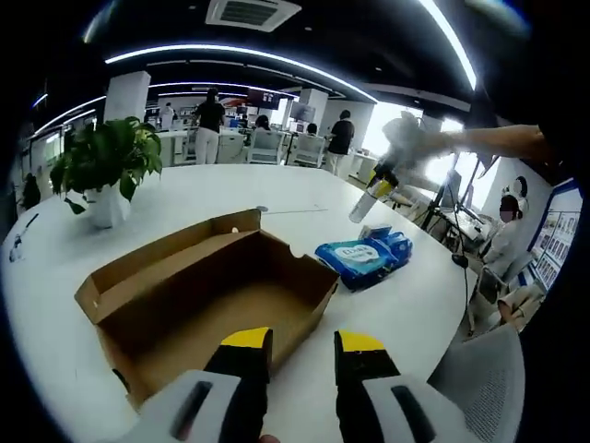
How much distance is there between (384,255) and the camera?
1.403ft

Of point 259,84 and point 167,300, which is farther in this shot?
point 259,84

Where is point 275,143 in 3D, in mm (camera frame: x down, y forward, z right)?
(-1378, 2519, -409)

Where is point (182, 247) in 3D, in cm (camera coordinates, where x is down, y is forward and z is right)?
(1.5, 33.4, -24.0)

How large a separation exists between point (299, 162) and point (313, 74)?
9.017 feet

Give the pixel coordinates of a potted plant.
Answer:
[106,161]

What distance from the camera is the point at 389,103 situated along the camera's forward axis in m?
3.638

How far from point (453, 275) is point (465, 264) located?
0.540ft

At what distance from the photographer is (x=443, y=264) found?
22.17 inches

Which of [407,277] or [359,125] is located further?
[359,125]

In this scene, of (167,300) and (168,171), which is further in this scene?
(168,171)

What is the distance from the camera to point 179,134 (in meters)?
2.171

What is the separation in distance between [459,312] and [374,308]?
0.920ft

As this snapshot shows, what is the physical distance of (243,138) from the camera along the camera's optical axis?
2526 millimetres

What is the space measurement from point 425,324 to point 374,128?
515.0 cm

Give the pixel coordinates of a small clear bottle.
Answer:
(365,205)

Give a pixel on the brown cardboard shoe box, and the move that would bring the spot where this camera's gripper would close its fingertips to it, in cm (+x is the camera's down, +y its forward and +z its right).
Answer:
(208,296), offset (3.8, 14.4, -14.5)

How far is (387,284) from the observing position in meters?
0.412

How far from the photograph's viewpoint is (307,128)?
2964 mm

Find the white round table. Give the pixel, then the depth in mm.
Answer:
[277, 198], 673 mm

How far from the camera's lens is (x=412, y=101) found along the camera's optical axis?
123.85 inches
